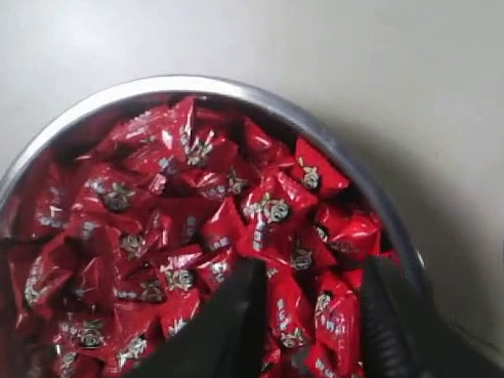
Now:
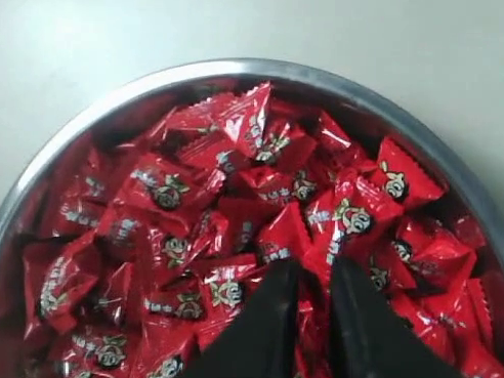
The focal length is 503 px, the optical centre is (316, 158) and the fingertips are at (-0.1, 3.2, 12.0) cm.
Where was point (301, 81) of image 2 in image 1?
[220, 93]
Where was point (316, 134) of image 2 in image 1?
[243, 136]
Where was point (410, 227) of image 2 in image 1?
[328, 213]
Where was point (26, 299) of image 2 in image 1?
[14, 294]
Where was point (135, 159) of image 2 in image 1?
[89, 169]
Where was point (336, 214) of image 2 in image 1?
[259, 207]
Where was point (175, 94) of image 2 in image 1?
[117, 110]
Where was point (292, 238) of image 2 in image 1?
[231, 228]
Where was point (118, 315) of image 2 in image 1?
[93, 302]
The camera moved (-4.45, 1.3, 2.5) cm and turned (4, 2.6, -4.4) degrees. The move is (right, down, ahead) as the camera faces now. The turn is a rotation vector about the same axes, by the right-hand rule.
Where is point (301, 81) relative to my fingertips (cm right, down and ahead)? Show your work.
Match in image 1: (220, 93)
Lens distortion: small
With the camera's turn undone = (220, 93) rotated by (-4, -2.6, 4.4) degrees = (201, 120)
Shift in x = 201 - 301 = -100 px
Pixels from centre = 201 - 316 = -115 px
Depth = (focal length × move right - pixels from centre × move ahead) / shift = (503 × (-4.45) - (-115) × 2.5) / (-100) = (-2238.35 - (-287.5)) / (-100) = -1950.85 / (-100) = 19.5 cm
Right of the camera = (x - centre x) × depth / focal length = (301 - 316) × 19.5 / 503 = -0.6 cm
Down from the camera = (y - centre y) × depth / focal length = (81 - 158) × 19.5 / 503 = -3.0 cm
Offset = (right, down, depth) - fingertips = (-0.6, -3.0, 19.5) - (-0.1, 3.2, 12.0) = (-0.5, -6.2, 7.5) cm
Would the fingertips close on that exact spot? no
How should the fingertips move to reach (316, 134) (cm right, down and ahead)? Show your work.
Match in image 1: (243, 136)
Lens distortion: small
With the camera's turn undone = (243, 136) rotated by (-4, -2.6, 4.4) degrees = (220, 165)
Shift in x = 220 - 316 = -96 px
Pixels from centre = 220 - 316 = -96 px
Depth = (focal length × move right - pixels from centre × move ahead) / shift = (503 × (-4.45) - (-96) × 2.5) / (-96) = (-2238.35 - (-240)) / (-96) = -1998.35 / (-96) = 20.8 cm
Right of the camera = (x - centre x) × depth / focal length = (316 - 316) × 20.8 / 503 = 0.0 cm
Down from the camera = (y - centre y) × depth / focal length = (134 - 158) × 20.8 / 503 = -1.0 cm
Offset = (right, down, depth) - fingertips = (0.0, -1.0, 20.8) - (-0.1, 3.2, 12.0) = (0.1, -4.2, 8.8) cm
Would the fingertips close on that exact spot? no
